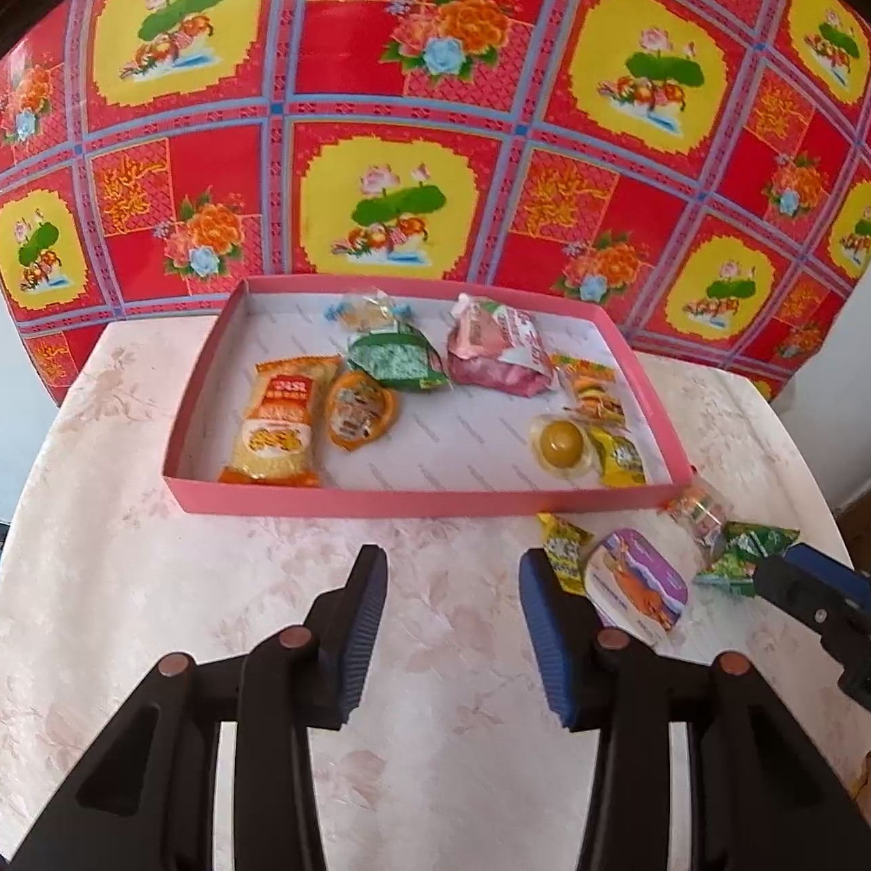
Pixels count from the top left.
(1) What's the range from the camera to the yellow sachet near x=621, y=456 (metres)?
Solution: approximately 0.232 m
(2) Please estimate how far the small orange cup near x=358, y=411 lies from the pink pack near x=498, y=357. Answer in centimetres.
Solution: approximately 9.0 cm
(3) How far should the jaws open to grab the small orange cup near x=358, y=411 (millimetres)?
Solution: approximately 38 mm
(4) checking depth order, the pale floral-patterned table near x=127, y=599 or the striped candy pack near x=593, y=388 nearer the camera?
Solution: the pale floral-patterned table
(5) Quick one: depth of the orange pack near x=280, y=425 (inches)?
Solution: approximately 7.6 in
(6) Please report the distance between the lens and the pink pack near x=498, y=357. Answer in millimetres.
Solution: approximately 245 mm
